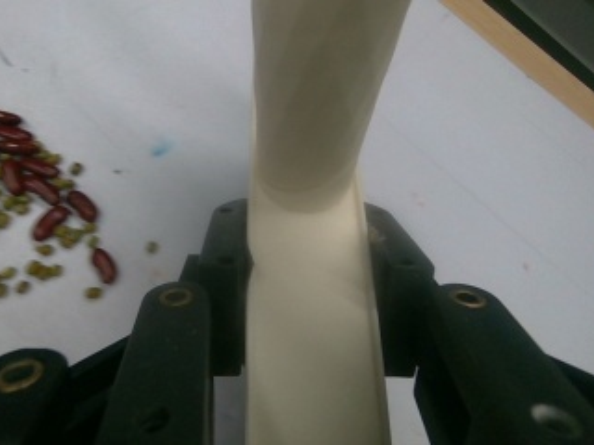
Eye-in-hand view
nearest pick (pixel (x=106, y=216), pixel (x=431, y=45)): pixel (x=106, y=216)
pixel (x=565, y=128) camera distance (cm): 31.8
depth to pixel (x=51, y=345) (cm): 13.3
